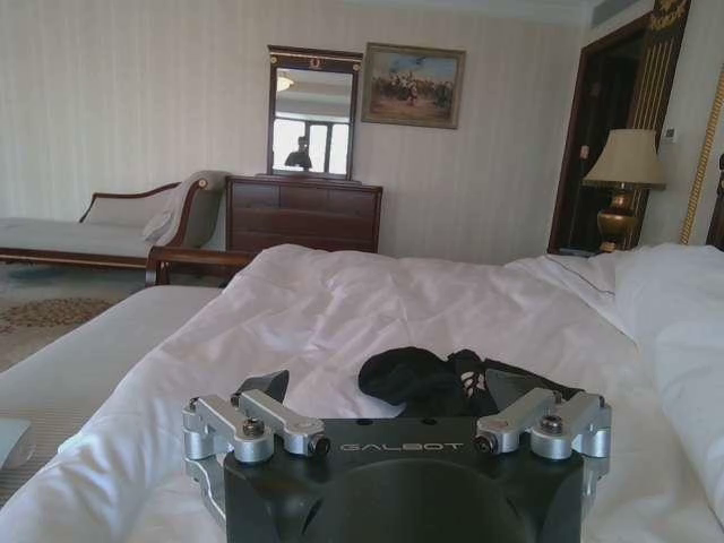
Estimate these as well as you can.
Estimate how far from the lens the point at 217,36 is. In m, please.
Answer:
3.47 m.
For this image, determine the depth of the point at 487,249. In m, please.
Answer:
3.95 m.
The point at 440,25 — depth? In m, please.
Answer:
3.53 m.
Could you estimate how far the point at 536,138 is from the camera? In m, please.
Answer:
3.76 m.
